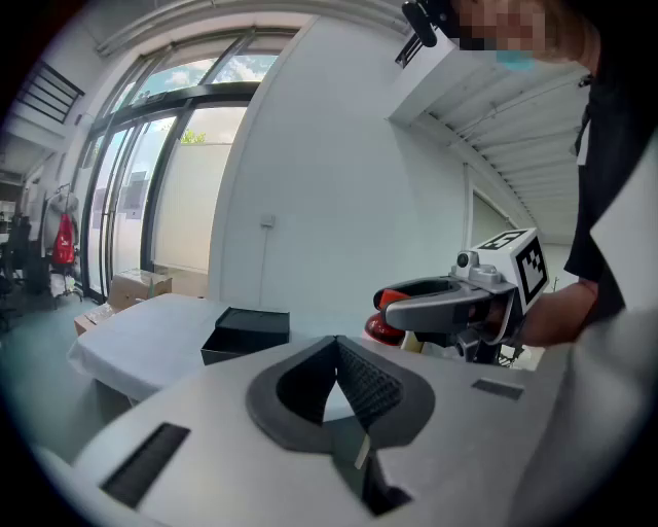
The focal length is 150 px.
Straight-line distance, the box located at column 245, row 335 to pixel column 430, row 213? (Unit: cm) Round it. 165cm
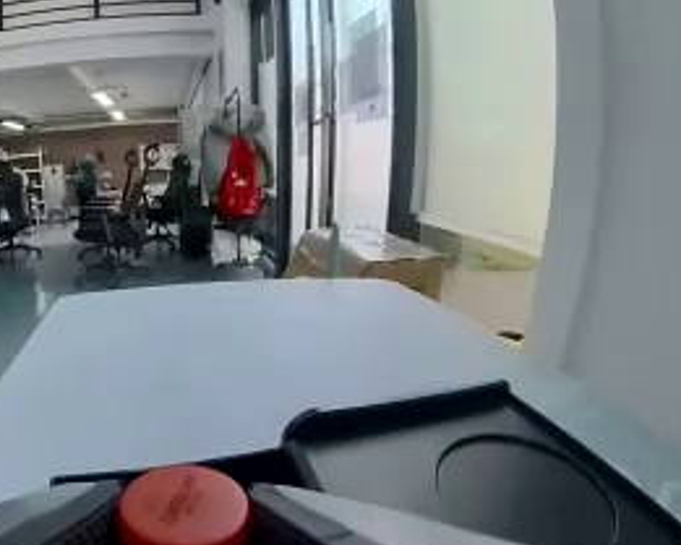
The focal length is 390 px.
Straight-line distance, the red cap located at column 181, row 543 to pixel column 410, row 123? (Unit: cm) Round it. 173cm
